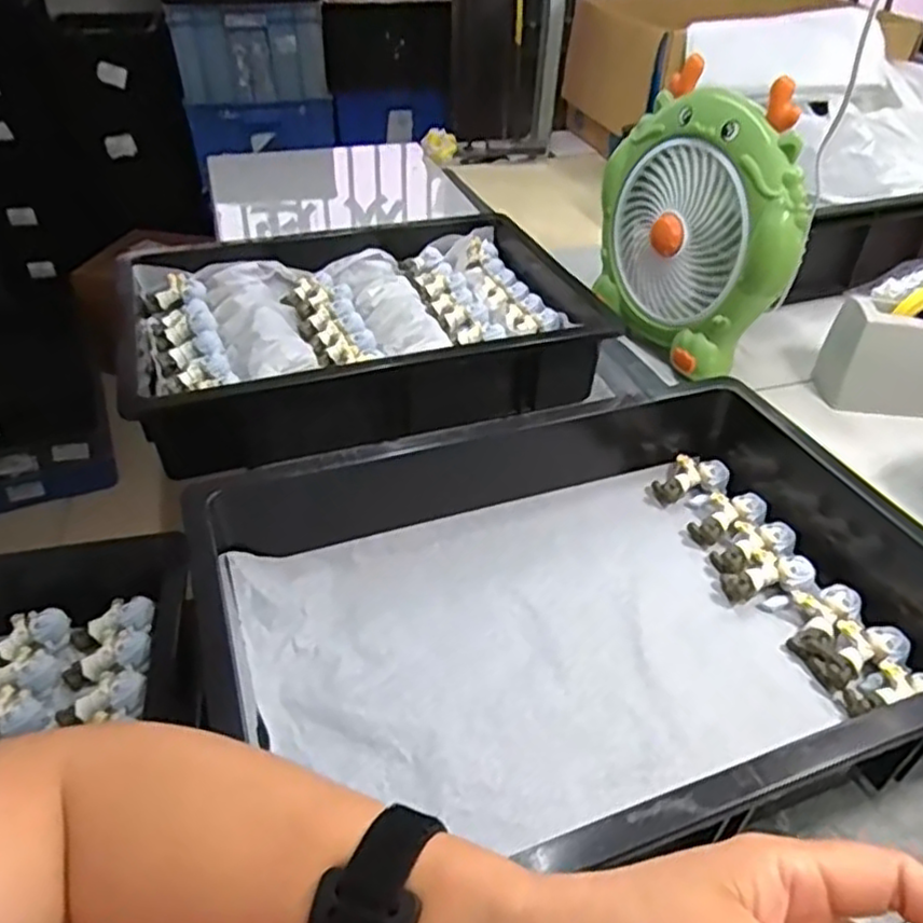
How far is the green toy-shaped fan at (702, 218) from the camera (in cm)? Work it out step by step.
Edge pixels: (698, 54), (698, 381)
True span: about 32.8 cm
Apparent span = 381 - 54 = 327 px
Focal length: about 730 px
Depth = focal length * true span / apparent span = 730 * 32.8 / 327 = 73.2 cm
